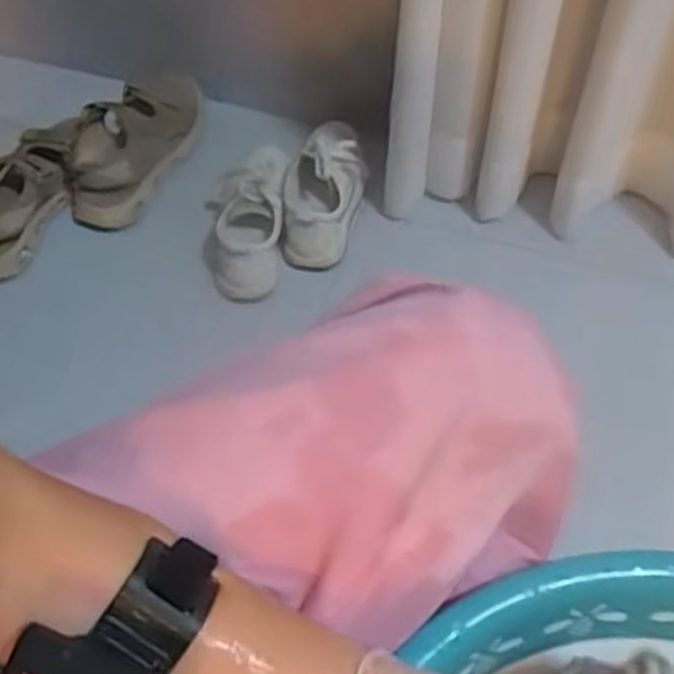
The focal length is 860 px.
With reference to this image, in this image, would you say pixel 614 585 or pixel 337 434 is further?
pixel 614 585

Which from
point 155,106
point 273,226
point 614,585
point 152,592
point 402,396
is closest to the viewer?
point 152,592

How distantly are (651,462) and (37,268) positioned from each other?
0.805 m

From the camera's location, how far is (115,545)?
35.2 centimetres

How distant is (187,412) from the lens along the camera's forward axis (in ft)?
1.282

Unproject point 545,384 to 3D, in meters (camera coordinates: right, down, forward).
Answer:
(0.095, 0.022, 0.400)

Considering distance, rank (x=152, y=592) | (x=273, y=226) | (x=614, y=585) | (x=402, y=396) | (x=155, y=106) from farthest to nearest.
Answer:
(x=155, y=106)
(x=273, y=226)
(x=614, y=585)
(x=402, y=396)
(x=152, y=592)

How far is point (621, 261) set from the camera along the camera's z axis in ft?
3.430

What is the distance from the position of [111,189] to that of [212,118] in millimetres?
235

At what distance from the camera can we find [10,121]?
3.988 ft

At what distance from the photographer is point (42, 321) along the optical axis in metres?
1.145

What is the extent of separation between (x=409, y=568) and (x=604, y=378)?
658 mm

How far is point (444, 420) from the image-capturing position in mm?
373

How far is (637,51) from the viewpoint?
3.449 feet

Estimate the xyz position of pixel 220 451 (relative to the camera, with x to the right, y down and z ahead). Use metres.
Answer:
(-0.053, 0.051, 0.384)

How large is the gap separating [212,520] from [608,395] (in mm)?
713

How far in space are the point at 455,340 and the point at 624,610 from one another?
0.191 m

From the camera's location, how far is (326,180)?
1.007 meters

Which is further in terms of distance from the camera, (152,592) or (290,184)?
(290,184)

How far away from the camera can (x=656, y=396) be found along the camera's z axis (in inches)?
38.38

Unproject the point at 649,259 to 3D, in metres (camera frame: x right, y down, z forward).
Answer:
(0.368, -0.092, 1.042)

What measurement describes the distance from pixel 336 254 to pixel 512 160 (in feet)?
0.765

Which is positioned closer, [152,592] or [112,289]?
[152,592]
